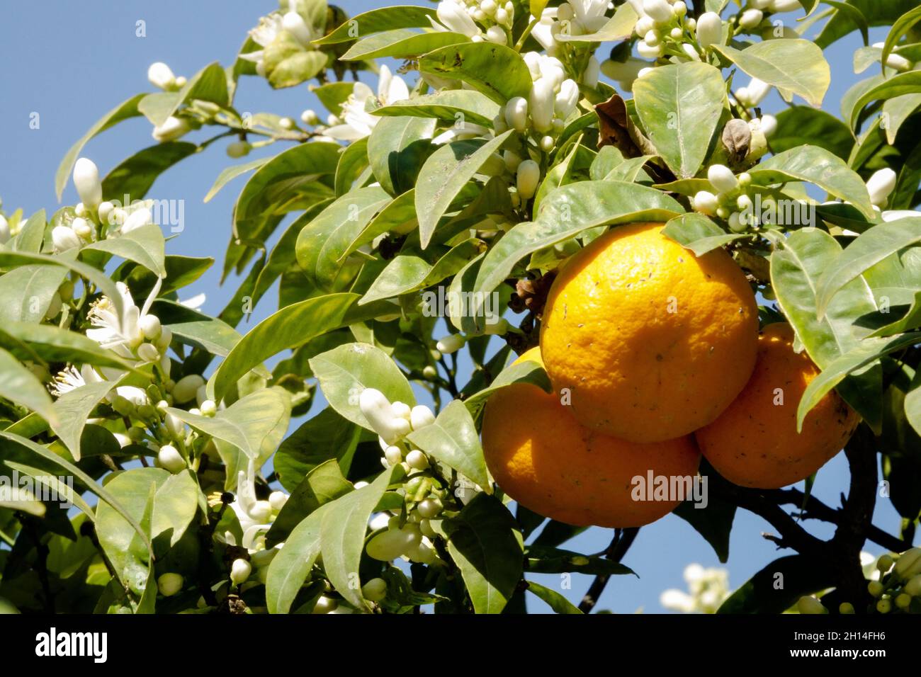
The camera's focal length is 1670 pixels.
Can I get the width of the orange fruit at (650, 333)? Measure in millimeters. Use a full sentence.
Edge to edge, the orange fruit at (650, 333) spans 68 mm.
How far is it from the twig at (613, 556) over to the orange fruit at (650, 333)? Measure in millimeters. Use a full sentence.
The straight-line distance between the twig at (613, 556) and the orange fruit at (650, 333) is 210 mm.
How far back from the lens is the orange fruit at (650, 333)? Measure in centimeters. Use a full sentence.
The orange fruit at (650, 333) appears at a camera distance of 52.0 cm.
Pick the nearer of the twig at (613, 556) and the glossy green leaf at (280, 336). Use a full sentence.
Out of the twig at (613, 556) and the glossy green leaf at (280, 336), closest to the camera is the glossy green leaf.
